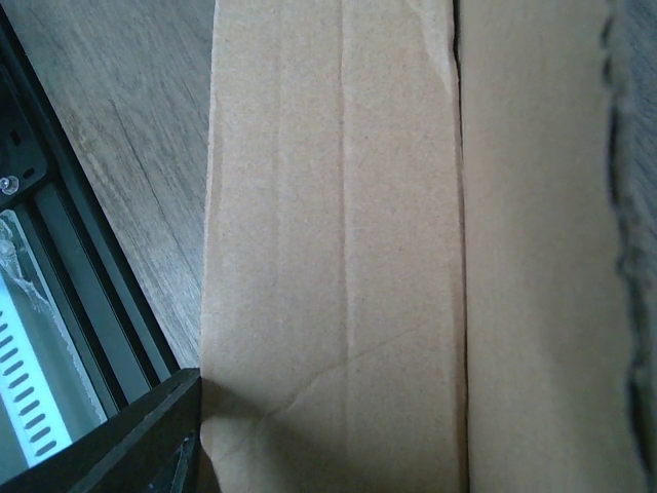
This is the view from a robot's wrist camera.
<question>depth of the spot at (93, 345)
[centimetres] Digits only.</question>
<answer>29.8</answer>
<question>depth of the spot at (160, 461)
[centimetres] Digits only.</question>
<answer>7.4</answer>
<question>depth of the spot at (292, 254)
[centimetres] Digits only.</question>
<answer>8.8</answer>
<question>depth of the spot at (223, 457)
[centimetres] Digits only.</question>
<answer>8.6</answer>
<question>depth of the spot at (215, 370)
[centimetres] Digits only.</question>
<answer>8.9</answer>
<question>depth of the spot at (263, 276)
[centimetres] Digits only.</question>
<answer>8.9</answer>
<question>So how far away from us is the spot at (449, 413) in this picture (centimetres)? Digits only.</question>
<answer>7.9</answer>
